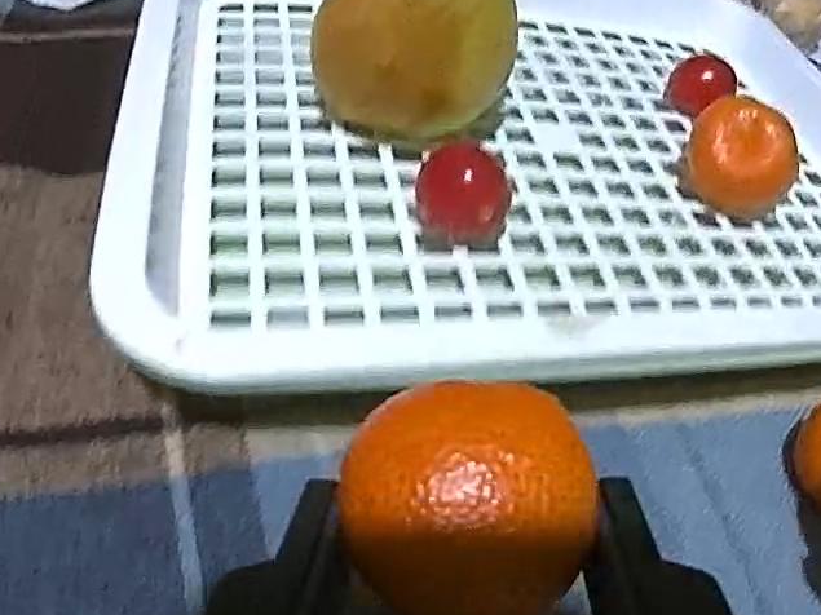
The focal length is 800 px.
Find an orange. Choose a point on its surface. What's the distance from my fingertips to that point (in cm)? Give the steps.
Where the fingertips would meet: at (462, 503), depth ≈ 13.1 cm
Orange: at (467, 507), depth ≈ 10.0 cm
Ahead = object depth - fingertip depth = 10.0 - 13.1 = -3.1 cm
Right of the fingertips ≈ 0.1 cm
Down from the fingertips ≈ -0.8 cm
Distance = sqrt(ahead^2 + right^2 + down^2) = sqrt((-3.1)^2 + 0.1^2 + (-0.8)^2) = 3.2 cm
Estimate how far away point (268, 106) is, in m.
0.278
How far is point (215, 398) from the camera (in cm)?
20.0
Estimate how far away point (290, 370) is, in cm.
17.0
